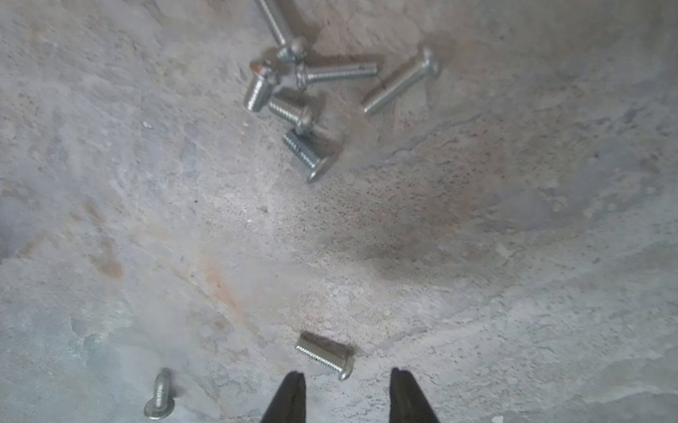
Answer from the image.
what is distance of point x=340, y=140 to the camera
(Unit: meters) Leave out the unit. 0.105
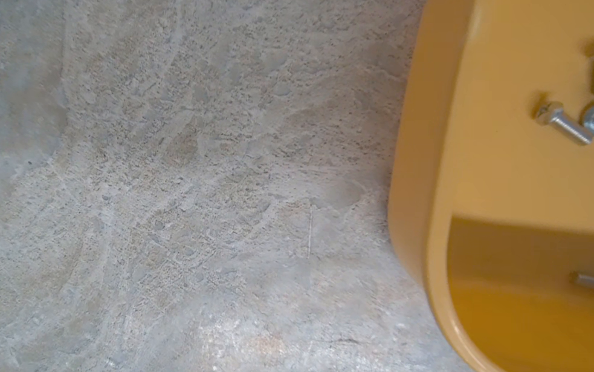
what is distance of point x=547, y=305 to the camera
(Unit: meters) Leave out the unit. 0.202
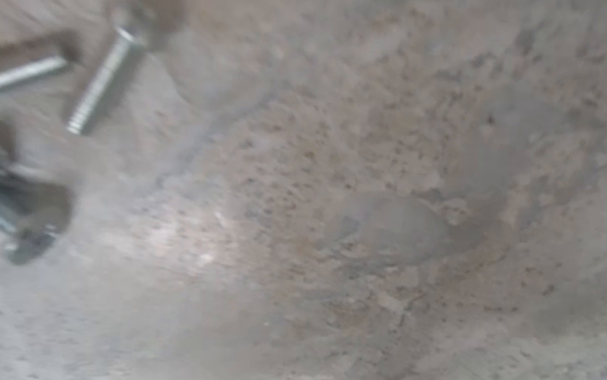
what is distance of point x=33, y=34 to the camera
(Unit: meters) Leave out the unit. 0.088
